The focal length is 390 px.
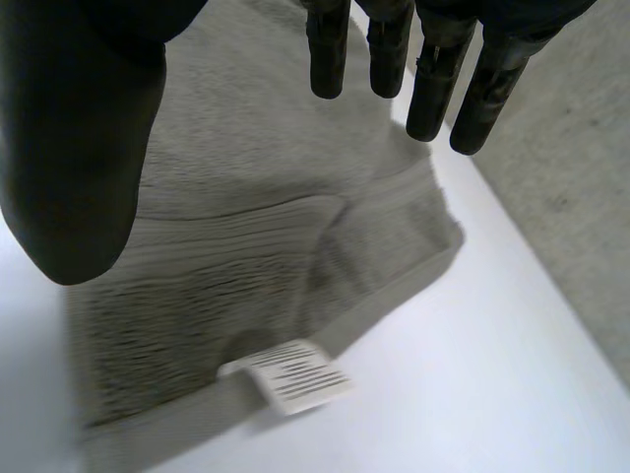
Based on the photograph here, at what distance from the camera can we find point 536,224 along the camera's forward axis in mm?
611

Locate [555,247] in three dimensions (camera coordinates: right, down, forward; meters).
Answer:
(0.378, 0.023, 0.596)

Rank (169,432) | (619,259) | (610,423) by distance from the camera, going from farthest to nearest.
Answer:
1. (619,259)
2. (610,423)
3. (169,432)

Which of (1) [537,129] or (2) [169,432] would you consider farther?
(1) [537,129]

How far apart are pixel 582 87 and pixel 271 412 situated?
63.2 centimetres

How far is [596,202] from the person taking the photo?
558 mm

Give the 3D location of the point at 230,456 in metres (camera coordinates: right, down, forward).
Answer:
(-0.033, 0.091, 0.156)

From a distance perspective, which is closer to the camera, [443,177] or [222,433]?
[222,433]

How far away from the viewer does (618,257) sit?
0.546 metres

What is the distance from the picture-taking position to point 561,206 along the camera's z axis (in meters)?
0.587

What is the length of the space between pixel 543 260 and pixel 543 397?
0.310 meters

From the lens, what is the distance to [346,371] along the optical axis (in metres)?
0.221

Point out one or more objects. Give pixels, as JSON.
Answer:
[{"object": "towel", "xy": [246, 246]}, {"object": "white label", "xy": [290, 376]}]

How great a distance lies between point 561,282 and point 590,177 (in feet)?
0.529

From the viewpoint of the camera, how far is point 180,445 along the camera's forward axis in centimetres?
14.9

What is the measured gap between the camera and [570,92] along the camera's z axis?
56.7 centimetres

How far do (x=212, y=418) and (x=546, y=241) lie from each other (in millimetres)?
606

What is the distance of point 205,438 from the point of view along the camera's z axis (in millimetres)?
156
